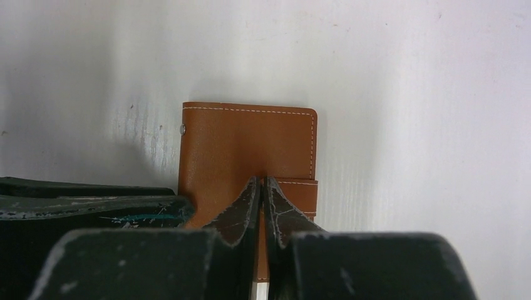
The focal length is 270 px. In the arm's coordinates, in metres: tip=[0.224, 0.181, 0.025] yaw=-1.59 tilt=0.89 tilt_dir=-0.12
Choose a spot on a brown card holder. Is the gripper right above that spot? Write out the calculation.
Brown card holder: at (247, 144)
Where the gripper would land: (257, 177)
Error right in the image ≈ -0.007 m
Error up in the image ≈ 0.021 m
Image right, in the arm's axes = (cos(yaw), sin(yaw)) = (cos(-1.59), sin(-1.59)) = (-0.019, -1.000)
Image up, in the arm's axes = (-sin(yaw), cos(yaw)) = (1.000, -0.019)
Move = error right × image right + error up × image up = -0.007 × (-0.019, -1.000) + 0.021 × (1.000, -0.019) = (0.021, 0.007) m
Goal = tip + move = (0.224, 0.181) + (0.021, 0.007) = (0.245, 0.188) m
Distance to move = √(0.021² + 0.007²) = 0.022 m
Lined up (within 0.02 m)? 0.022 ≥ 0.02, so no
